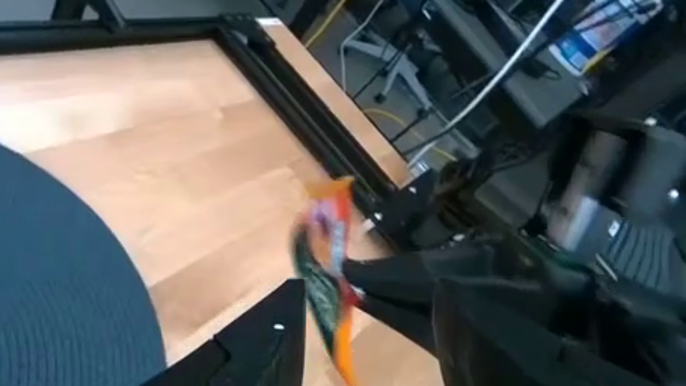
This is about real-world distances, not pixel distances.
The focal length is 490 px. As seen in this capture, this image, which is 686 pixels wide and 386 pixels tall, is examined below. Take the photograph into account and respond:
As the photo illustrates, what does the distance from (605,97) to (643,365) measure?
305 millimetres

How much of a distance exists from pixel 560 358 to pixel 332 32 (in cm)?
283.1

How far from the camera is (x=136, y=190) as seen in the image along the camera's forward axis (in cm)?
40.5

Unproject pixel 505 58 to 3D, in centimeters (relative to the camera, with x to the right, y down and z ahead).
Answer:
(28.0, -23.3, 87.6)

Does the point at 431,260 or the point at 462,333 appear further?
the point at 431,260

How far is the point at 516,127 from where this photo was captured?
816 millimetres

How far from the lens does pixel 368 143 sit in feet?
2.299

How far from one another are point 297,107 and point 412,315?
46.6 cm

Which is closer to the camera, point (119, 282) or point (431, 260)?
point (431, 260)

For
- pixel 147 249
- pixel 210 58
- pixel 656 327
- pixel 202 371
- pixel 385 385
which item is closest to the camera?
pixel 202 371

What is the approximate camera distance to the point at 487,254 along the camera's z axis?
0.221 metres

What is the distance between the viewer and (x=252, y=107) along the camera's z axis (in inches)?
23.12

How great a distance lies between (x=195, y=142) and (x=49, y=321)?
23.8 centimetres

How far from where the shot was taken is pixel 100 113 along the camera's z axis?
43.1 cm

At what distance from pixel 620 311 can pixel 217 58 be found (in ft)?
1.738

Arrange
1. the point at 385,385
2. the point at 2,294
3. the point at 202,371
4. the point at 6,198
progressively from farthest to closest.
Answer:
the point at 385,385
the point at 6,198
the point at 2,294
the point at 202,371

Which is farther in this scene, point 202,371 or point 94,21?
point 94,21

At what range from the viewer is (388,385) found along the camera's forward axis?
45.9 centimetres

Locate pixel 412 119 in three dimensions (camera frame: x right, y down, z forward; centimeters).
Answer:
(36.0, -38.4, 263.5)

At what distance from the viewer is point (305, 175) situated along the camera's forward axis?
0.575 metres

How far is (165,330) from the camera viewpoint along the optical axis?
13.64 inches

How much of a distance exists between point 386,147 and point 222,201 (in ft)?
1.102

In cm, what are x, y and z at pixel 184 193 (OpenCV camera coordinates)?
(-14.5, 0.1, 43.8)
